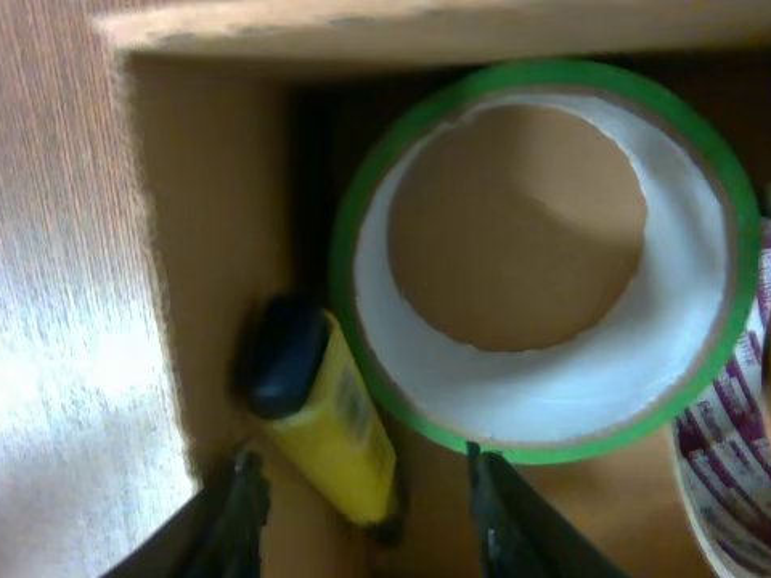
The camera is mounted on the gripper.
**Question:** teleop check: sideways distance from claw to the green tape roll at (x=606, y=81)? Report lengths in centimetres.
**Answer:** 5.3 centimetres right

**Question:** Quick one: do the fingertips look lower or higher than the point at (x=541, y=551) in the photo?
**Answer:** higher

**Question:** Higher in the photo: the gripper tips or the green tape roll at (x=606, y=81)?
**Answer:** the green tape roll at (x=606, y=81)

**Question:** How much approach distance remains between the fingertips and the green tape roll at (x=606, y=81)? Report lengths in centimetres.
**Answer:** about 5.5 centimetres

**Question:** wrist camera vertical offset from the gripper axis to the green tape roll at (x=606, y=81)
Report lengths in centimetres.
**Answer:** 6.5 centimetres up

